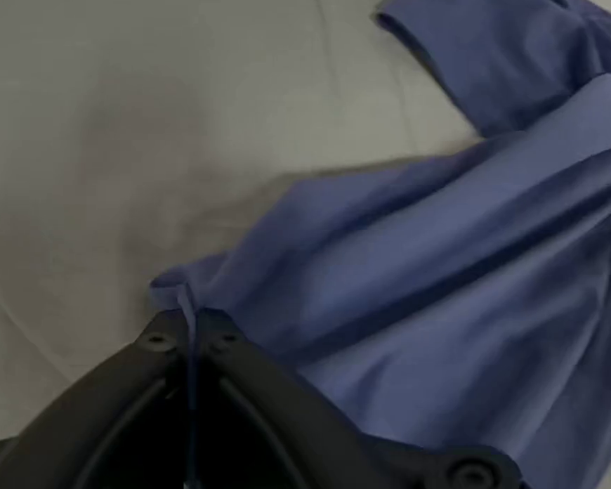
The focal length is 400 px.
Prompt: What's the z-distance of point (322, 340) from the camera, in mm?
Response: Point (322, 340) sits about 140 mm away.

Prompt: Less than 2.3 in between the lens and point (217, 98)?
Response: no

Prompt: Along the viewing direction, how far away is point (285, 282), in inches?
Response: That's 5.3 in.

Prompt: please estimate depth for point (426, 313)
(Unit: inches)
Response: About 6.1 in.

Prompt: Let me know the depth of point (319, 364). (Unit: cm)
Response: 13.7 cm.

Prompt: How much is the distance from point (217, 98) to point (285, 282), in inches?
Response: Around 2.7 in.

